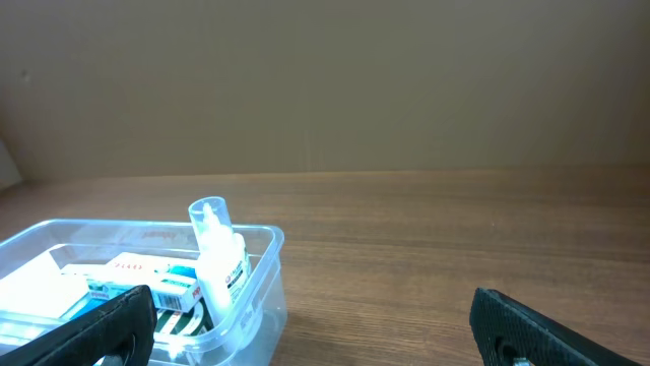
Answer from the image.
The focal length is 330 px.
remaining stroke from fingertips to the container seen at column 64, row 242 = 10.0 inches
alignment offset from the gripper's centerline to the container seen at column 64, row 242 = Left 12.4 inches and down 6.3 inches
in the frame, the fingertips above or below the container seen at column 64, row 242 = Below
